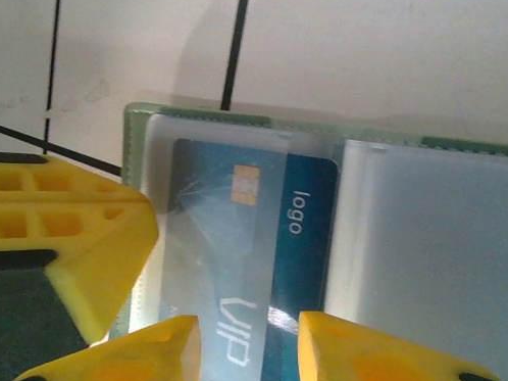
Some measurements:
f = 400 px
**Teleop check — nudging the hand 58 mm forward, would it still be short of the blue credit card at (249, 220)?**
no

**Find the gripper displacement, left-right and up-down in the camera view, that aligns it with the blue credit card at (249, 220). Use mm. Count right and down as positive.**
[1, -12]

